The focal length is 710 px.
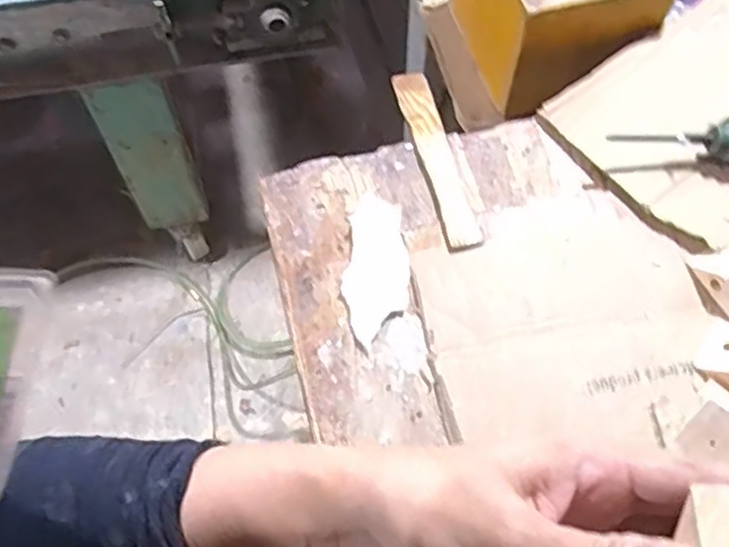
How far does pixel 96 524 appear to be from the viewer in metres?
0.31

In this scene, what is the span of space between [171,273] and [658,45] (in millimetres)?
1090

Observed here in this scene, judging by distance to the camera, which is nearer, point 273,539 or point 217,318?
point 273,539

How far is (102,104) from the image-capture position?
44.07 inches

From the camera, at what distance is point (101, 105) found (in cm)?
111.8

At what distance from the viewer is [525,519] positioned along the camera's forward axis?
0.760ft

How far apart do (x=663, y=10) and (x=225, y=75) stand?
1.09 meters

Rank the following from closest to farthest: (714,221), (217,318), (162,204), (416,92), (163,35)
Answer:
(714,221) → (416,92) → (163,35) → (162,204) → (217,318)

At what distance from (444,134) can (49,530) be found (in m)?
0.53

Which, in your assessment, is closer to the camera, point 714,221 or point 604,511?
point 604,511

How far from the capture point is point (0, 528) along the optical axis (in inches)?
12.20

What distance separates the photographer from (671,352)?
0.61 metres

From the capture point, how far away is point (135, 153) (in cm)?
124.5

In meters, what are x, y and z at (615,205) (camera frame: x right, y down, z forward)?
(0.240, -0.065, 0.670)

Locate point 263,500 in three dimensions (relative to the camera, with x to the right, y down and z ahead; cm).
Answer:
(-3.9, 8.9, 28.4)

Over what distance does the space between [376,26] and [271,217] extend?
43.39 inches

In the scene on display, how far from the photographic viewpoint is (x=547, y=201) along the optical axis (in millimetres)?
684

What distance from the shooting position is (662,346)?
2.006 feet

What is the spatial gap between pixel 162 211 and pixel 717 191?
100.7 centimetres

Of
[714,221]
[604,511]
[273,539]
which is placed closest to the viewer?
[604,511]

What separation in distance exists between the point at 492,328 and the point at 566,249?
0.351 feet

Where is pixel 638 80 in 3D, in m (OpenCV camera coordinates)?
(0.288, -0.203, 0.735)

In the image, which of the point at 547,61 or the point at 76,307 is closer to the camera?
the point at 547,61
